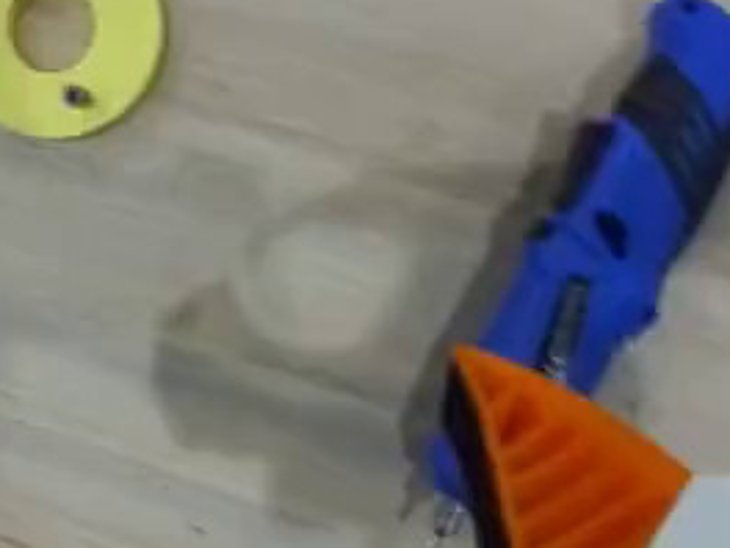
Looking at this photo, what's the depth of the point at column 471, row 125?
approx. 16.6 inches

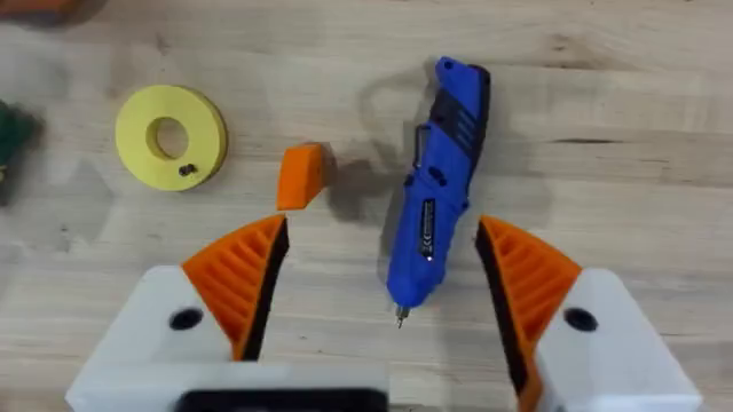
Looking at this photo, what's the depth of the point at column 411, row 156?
approx. 14.4 inches

